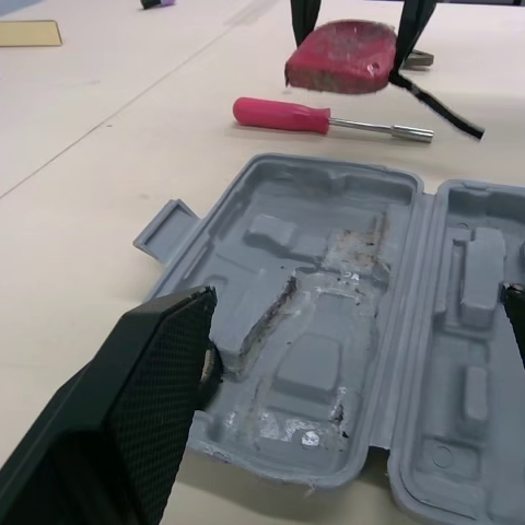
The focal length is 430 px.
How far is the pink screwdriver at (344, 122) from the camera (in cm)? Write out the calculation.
True size: about 17.3 cm
Edges: (233, 109), (433, 134)
Apparent size = sqrt((433 - 233)^2 + (134 - 109)^2) = 202 px
Depth = focal length * true size / apparent size = 430 * 17.3 / 202 = 36.8 cm
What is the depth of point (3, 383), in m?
0.20
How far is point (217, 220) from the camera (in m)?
0.25
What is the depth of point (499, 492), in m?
0.16
